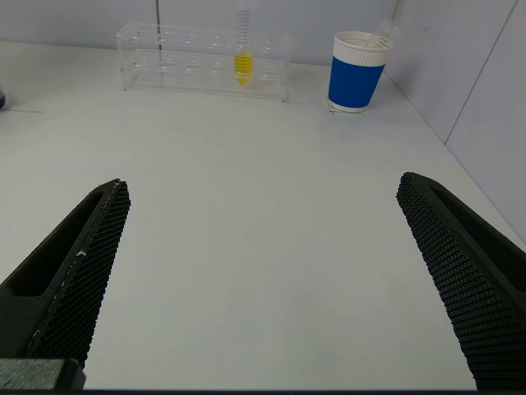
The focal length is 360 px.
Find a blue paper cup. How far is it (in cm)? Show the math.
Position in the image: (358, 63)
Opposite edges: (355, 112), (365, 32)
Size in pixels = √((365 - 355)² + (112 - 32)²) = 81 px
Real size ≈ 11.0 cm
Distance = focal length × real size / size in pixels = 360 × 11.0 / 81 = 48.9 cm
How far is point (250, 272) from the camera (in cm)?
26.9
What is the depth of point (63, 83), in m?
0.51
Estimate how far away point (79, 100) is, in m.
0.48
